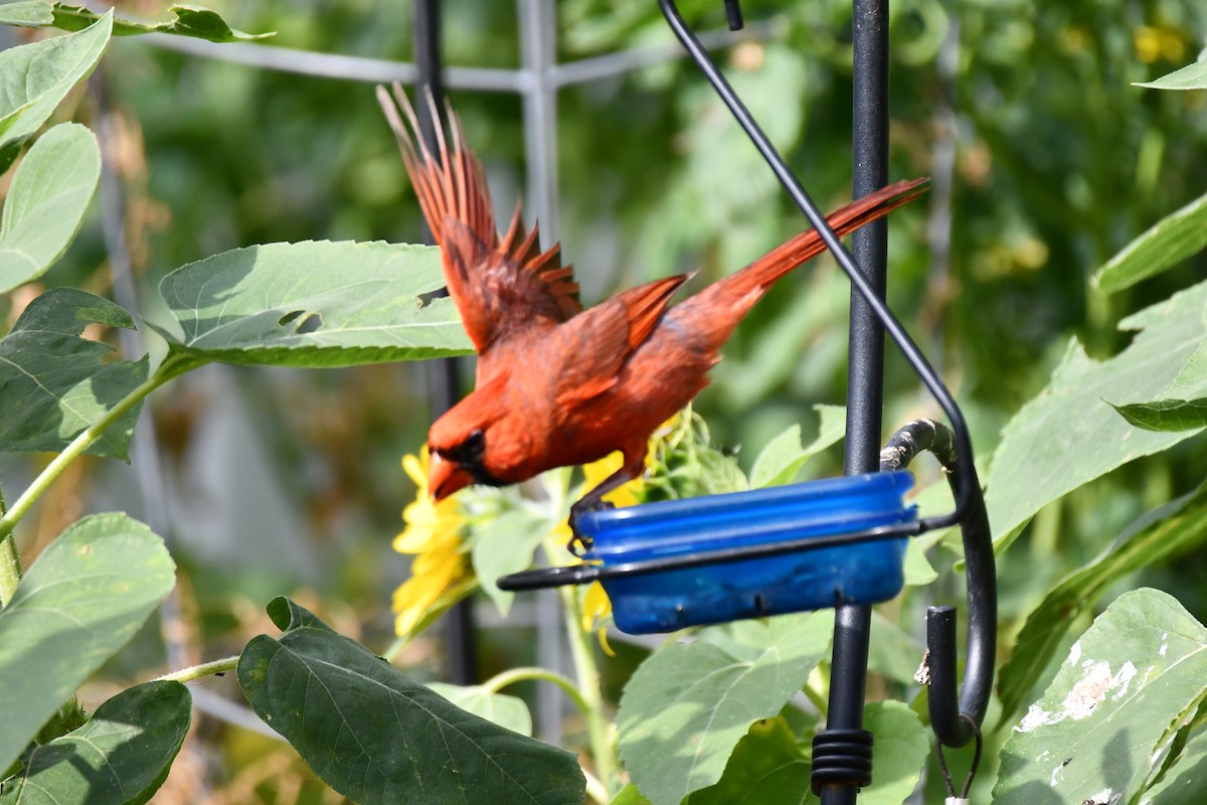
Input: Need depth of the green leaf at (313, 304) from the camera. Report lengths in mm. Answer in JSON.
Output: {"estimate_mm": 827}
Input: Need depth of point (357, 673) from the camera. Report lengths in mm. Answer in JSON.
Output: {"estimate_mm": 830}
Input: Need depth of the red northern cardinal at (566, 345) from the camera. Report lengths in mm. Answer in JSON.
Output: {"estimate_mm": 897}
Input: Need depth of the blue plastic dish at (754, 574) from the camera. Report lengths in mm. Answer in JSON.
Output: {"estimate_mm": 694}
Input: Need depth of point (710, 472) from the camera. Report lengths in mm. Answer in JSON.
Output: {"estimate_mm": 1002}
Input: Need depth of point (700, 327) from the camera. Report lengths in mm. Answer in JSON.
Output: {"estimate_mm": 920}
